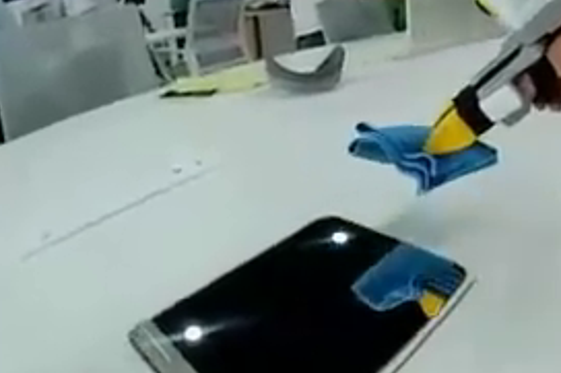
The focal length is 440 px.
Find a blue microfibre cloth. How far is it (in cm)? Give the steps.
Location: (394, 147)
Edge pixels: (353, 140), (470, 173)
Span in the image = sqrt((470 - 353)^2 + (173 - 140)^2) = 122 px
Actual span: about 10.4 cm
Depth = focal length * actual span / span in the image = 440 * 10.4 / 122 = 37.5 cm
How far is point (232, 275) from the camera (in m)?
0.360
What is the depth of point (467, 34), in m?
1.342
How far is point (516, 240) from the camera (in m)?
0.375
